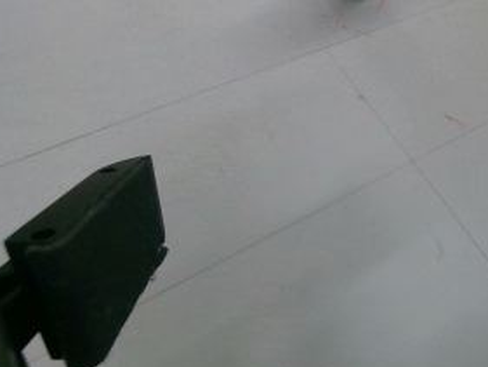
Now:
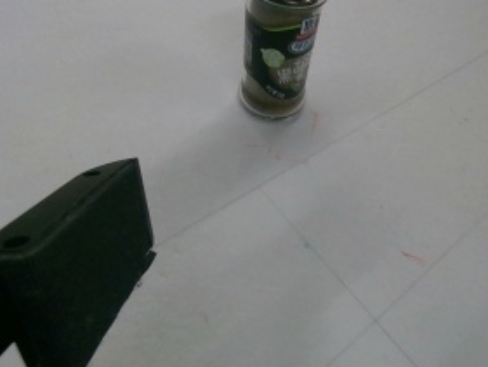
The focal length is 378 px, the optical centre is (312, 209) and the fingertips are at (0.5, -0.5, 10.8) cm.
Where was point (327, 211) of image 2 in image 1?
[383, 74]
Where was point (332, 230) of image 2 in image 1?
[385, 89]
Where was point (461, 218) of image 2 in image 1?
out of view
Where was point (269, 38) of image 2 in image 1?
out of view
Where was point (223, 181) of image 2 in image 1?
[294, 40]
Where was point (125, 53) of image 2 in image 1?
out of view
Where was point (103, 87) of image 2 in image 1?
out of view
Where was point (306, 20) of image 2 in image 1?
out of view
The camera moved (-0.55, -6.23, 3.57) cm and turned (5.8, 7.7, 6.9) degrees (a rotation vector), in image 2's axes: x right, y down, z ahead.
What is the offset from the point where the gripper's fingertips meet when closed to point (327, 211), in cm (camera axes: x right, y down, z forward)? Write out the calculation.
Same point in image 1: (383, 74)
Lens distortion: small
With the camera's turn undone = (383, 74) rotated by (-5.8, -7.7, -6.9) degrees = (316, 113)
Parallax in y = 113 − 211 = -98 px
Pixels from centre = 113 − 209 = -96 px
Depth = (focal length × move down − pixels from centre × move ahead) ÷ parallax = (378 × (-6.23) − (-96) × 3.57) ÷ (-98) = (-2354.94 − (-342.72)) ÷ (-98) = -2012.22 ÷ (-98) = 20.5 cm
Right of the camera = (x − centre x) × depth ÷ focal length = (327 − 312) × 20.5 ÷ 378 = 0.8 cm
Down from the camera = (y − centre y) × depth ÷ focal length = (211 − 209) × 20.5 ÷ 378 = 0.1 cm
From the fingertips = (right, down, depth) − fingertips = (0.8, 0.1, 20.5) − (0.5, -0.5, 10.8) = (0.3, 0.6, 9.7) cm
Between the fingers? no
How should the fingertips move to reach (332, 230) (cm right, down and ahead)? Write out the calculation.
Same point in image 1: (385, 89)
Lens distortion: small
With the camera's turn undone = (385, 89) rotated by (-5.8, -7.7, -6.9) degrees = (320, 127)
Parallax in y = 127 − 230 = -103 px
Pixels from centre = 127 − 209 = -82 px
Depth = (focal length × move down − pixels from centre × move ahead) ÷ parallax = (378 × (-6.23) − (-82) × 3.57) ÷ (-103) = (-2354.94 − (-292.74)) ÷ (-103) = -2062.2 ÷ (-103) = 20.0 cm
Right of the camera = (x − centre x) × depth ÷ focal length = (332 − 312) × 20.0 ÷ 378 = 1.1 cm
Down from the camera = (y − centre y) × depth ÷ focal length = (230 − 209) × 20.0 ÷ 378 = 1.1 cm
From the fingertips = (right, down, depth) − fingertips = (1.1, 1.1, 20.0) − (0.5, -0.5, 10.8) = (0.6, 1.6, 9.2) cm
Between the fingers? no
